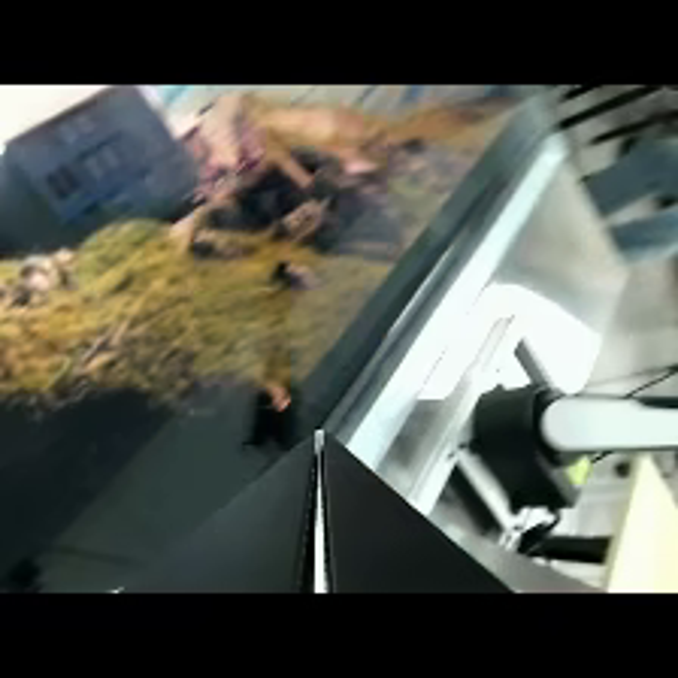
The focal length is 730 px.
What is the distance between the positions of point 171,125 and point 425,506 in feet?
1.406

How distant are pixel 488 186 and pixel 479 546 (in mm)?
514

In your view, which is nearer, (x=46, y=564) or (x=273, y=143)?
(x=46, y=564)

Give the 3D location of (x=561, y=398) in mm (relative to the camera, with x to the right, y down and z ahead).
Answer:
(248, 48, 734)

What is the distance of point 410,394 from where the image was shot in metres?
0.762

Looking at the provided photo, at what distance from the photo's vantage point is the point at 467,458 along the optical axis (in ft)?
2.551

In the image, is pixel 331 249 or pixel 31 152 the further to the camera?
pixel 331 249

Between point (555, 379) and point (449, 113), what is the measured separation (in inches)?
14.61

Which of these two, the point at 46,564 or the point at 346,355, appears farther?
the point at 346,355

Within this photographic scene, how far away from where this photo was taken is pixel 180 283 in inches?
23.46

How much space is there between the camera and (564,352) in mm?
999

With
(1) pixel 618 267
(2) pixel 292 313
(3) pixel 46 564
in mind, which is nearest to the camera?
(3) pixel 46 564

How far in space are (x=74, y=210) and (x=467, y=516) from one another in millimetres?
516

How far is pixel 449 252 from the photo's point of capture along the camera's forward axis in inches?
34.29

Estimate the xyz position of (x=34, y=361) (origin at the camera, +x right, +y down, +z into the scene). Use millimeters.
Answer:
(-194, 8, 503)

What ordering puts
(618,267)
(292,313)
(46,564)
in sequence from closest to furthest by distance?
(46,564)
(292,313)
(618,267)

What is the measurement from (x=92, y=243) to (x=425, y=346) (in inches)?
15.16

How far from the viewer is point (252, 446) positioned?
2.040 ft

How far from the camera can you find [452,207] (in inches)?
35.06

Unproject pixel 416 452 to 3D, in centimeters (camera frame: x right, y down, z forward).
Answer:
(10.5, 10.8, 76.5)

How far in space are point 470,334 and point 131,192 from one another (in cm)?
45.3

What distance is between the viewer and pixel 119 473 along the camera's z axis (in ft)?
1.750

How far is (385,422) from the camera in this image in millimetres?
730
